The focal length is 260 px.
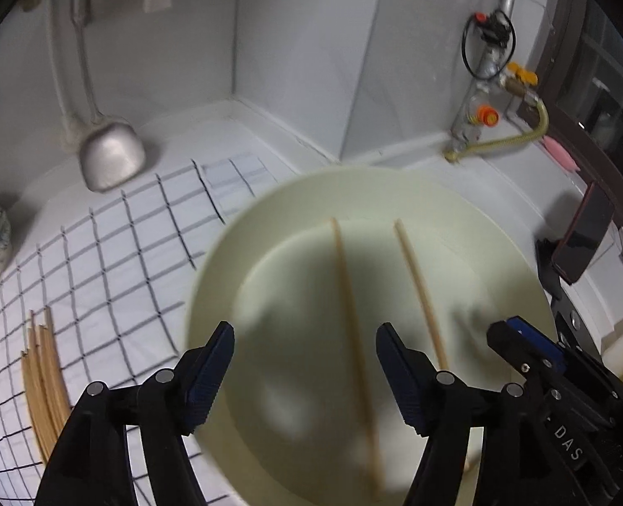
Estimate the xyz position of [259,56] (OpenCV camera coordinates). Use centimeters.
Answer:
(-7.1, -28.0, 28.1)

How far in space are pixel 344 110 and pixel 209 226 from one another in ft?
0.599

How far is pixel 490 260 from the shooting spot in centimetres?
21.4

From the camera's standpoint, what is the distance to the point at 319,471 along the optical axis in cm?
12.3

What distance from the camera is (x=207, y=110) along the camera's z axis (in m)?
0.362

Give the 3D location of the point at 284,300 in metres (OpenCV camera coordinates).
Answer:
(-0.020, 0.036, 0.191)

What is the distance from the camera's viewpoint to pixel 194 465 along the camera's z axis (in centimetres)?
12.4

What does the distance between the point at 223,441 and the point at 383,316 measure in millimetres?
147

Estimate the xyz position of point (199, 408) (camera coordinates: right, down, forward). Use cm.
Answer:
(-3.7, 5.1, 6.7)

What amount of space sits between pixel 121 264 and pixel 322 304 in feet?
0.660

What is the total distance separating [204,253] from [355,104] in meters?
0.207

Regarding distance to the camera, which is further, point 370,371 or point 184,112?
point 184,112

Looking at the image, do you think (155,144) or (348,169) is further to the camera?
(155,144)

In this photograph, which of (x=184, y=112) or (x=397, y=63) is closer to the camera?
(x=397, y=63)

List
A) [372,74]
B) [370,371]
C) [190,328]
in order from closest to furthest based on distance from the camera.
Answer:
[190,328], [370,371], [372,74]

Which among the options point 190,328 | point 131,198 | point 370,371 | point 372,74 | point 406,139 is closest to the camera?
point 190,328

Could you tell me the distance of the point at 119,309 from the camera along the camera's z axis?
182mm

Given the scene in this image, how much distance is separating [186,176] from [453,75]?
0.399m

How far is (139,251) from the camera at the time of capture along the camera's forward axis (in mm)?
219

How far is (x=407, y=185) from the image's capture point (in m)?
0.221

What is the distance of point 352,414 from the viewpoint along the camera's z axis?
0.149m

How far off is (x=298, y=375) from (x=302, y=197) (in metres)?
0.134

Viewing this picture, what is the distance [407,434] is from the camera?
0.143 meters
